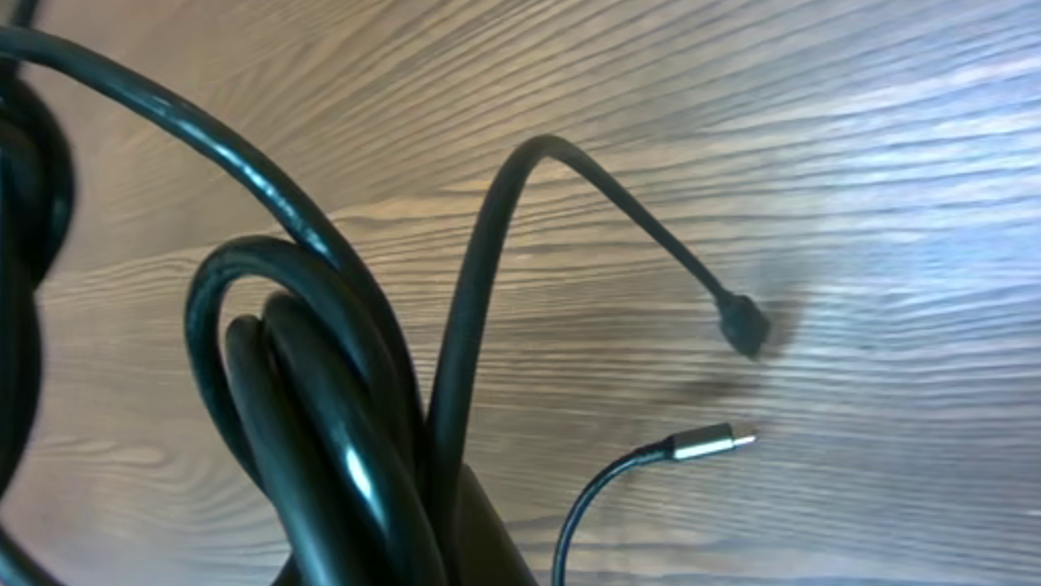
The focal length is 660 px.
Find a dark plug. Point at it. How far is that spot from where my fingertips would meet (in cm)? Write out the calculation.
Where the fingertips would meet: at (428, 493), depth ≈ 9.5 cm
Dark plug: at (745, 324), depth ≈ 25.6 cm
Forward = object depth - fingertip depth = 25.6 - 9.5 = 16.1 cm
Right of the fingertips ≈ 12.3 cm
Down from the fingertips ≈ -0.6 cm
Total distance = √(forward² + right² + down²) = √(16.1² + 12.3² + (-0.6)²) = 20.3 cm
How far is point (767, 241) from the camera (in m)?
0.253
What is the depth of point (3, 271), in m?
0.101
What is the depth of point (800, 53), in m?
0.249
